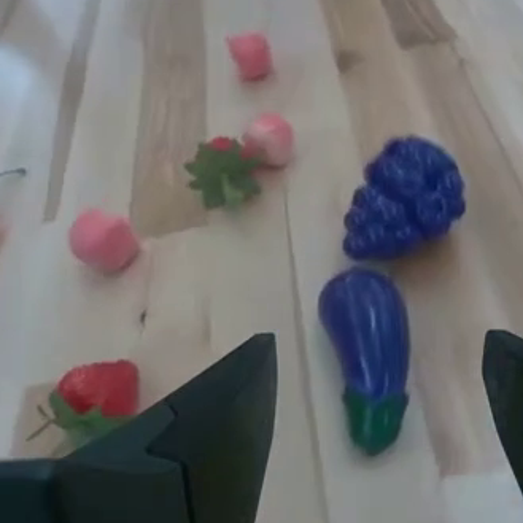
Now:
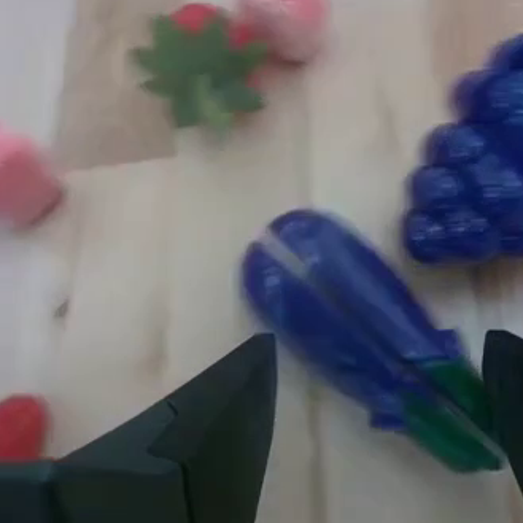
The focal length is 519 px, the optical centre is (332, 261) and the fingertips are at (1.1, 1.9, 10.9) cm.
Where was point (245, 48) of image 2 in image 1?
[250, 159]
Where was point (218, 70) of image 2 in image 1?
[235, 173]
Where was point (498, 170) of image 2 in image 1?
[387, 202]
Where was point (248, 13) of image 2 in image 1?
[250, 140]
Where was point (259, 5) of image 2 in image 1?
[256, 136]
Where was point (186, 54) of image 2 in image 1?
[216, 164]
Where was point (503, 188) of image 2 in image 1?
[390, 210]
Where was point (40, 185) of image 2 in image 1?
[130, 244]
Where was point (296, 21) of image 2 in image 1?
[277, 143]
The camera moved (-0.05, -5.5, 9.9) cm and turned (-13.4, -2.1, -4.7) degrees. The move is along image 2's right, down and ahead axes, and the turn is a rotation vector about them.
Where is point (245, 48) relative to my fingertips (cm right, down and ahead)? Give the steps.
Match in image 1: (250, 159)
Lens distortion: small
Corrected for the turn = (250, 159) rotated by (13.4, 2.1, 4.7) degrees = (278, 19)
Disparity in x = 278 - 245 = 33 px
Pixels from centre = 278 - 332 = -54 px
Depth = (focal length × move right - pixels from centre × move ahead) / disparity = (519 × (-0.05) - (-54) × 9.9) / 33 = (-25.95 - (-534.6)) / 33 = 508.65 / 33 = 15.4 cm
Right of the camera = (x - centre x) × depth / focal length = (245 - 332) × 15.4 / 519 = -2.6 cm
Down from the camera = (y - centre y) × depth / focal length = (48 - 261) × 15.4 / 519 = -6.3 cm
Offset = (right, down, depth) - fingertips = (-2.6, -6.3, 15.4) - (1.1, 1.9, 10.9) = (-3.7, -8.2, 4.5) cm
Between the fingers? no
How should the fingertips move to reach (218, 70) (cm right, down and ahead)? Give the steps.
Match in image 1: (235, 173)
Lens distortion: small
Corrected for the turn = (235, 173) rotated by (13.4, 2.1, 4.7) degrees = (262, 34)
Disparity in x = 262 - 218 = 44 px
Pixels from centre = 262 - 332 = -70 px
Depth = (focal length × move right - pixels from centre × move ahead) / disparity = (519 × (-0.05) - (-70) × 9.9) / 44 = (-25.95 - (-693)) / 44 = 667.05 / 44 = 15.2 cm
Right of the camera = (x - centre x) × depth / focal length = (218 - 332) × 15.2 / 519 = -3.3 cm
Down from the camera = (y - centre y) × depth / focal length = (70 - 261) × 15.2 / 519 = -5.6 cm
Offset = (right, down, depth) - fingertips = (-3.3, -5.6, 15.2) - (1.1, 1.9, 10.9) = (-4.4, -7.5, 4.3) cm
Between the fingers? no
